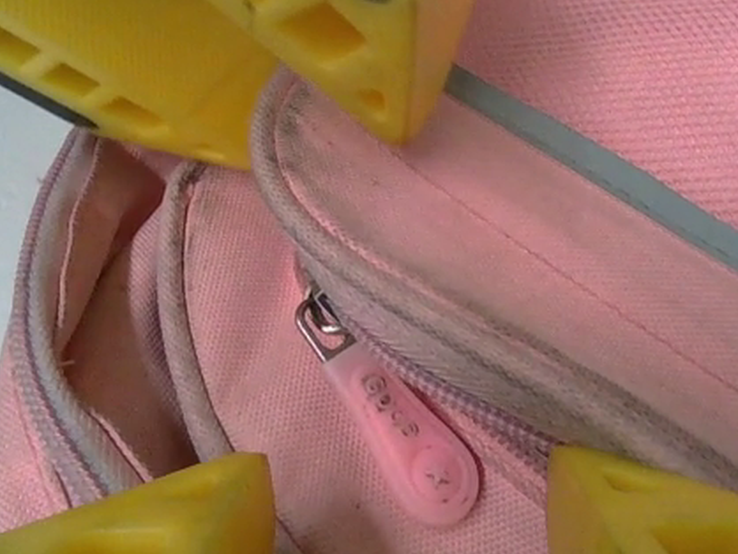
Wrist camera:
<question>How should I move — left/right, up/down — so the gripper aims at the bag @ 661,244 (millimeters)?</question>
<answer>Go 42 millimetres right and 19 millimetres up.</answer>
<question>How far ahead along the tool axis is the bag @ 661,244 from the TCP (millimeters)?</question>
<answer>34 millimetres along the approach axis.</answer>
